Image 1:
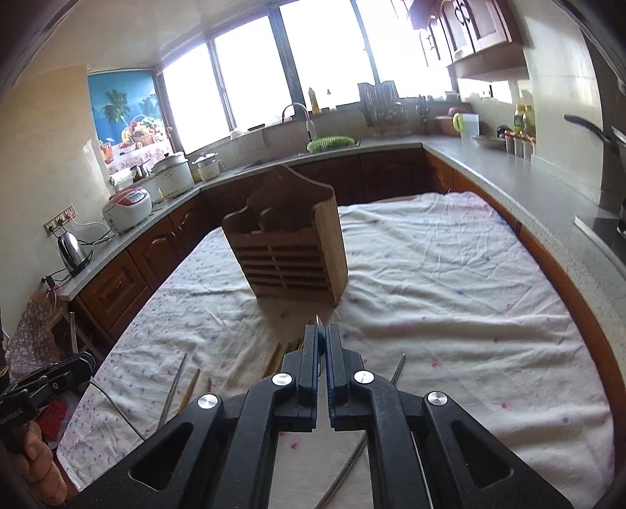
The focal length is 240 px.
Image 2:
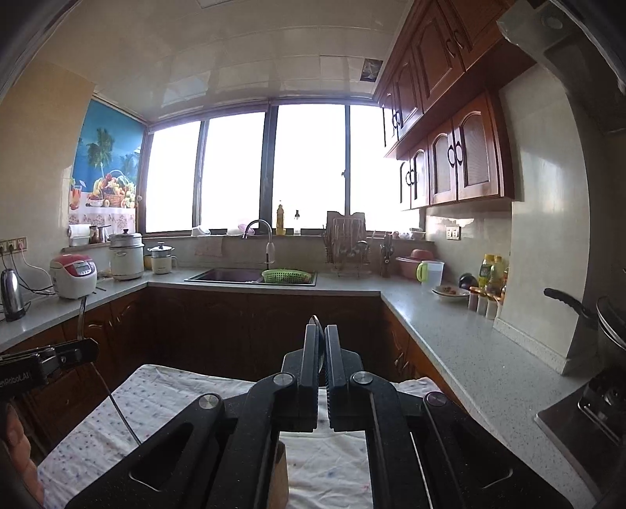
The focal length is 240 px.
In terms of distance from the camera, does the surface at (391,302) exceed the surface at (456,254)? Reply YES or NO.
NO.
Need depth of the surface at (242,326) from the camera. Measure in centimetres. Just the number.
127.8
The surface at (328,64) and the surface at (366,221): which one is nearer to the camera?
surface at (328,64)
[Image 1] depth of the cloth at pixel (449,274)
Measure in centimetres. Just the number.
31.6
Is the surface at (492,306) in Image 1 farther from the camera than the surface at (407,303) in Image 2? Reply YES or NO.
NO.
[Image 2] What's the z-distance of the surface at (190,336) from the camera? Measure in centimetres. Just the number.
130.0
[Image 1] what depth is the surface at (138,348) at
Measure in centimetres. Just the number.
32.8
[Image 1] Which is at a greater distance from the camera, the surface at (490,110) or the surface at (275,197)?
surface at (490,110)
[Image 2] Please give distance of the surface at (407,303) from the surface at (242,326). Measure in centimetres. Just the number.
87.5
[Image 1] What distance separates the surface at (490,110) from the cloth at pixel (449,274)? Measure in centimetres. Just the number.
147.6
